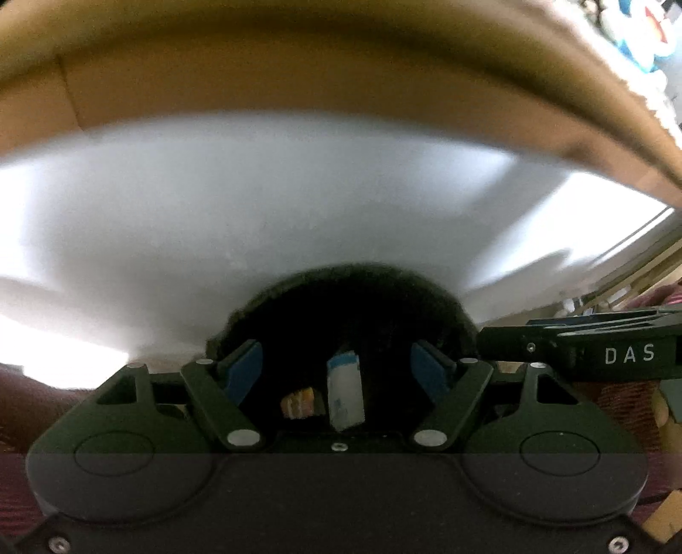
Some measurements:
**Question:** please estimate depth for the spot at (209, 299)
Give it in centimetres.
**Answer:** I'd estimate 27.0 centimetres.

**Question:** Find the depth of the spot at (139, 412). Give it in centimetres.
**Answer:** Roughly 6.0 centimetres.

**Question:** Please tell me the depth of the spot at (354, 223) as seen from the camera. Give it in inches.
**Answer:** Maybe 8.3 inches.

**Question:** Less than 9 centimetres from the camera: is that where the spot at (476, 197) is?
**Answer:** No

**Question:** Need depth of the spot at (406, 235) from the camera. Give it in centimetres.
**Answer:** I'd say 24.2 centimetres.

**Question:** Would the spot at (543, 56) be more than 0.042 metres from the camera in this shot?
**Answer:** Yes

